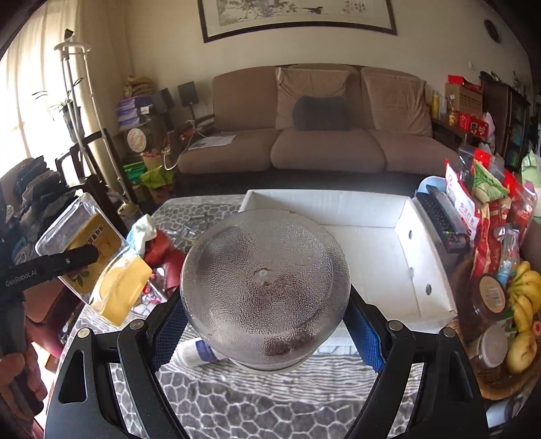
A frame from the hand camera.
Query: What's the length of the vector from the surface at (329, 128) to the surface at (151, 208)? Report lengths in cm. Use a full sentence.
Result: A straight line from the surface at (329, 128) to the surface at (151, 208) would be 144.9 cm long.
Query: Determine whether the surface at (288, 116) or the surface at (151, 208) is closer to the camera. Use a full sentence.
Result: The surface at (288, 116) and the surface at (151, 208) differ in depth, and the closer of them is the surface at (288, 116).
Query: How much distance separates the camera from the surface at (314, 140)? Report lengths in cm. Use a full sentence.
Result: The scene depth at the surface at (314, 140) is 106.8 cm.
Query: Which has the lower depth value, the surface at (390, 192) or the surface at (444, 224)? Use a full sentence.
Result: Measured from the camera, the closer of the surface at (390, 192) and the surface at (444, 224) is the surface at (444, 224).
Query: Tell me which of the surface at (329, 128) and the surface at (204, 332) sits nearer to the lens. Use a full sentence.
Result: Of the two, the surface at (329, 128) and the surface at (204, 332), the one nearest the camera is the surface at (204, 332).
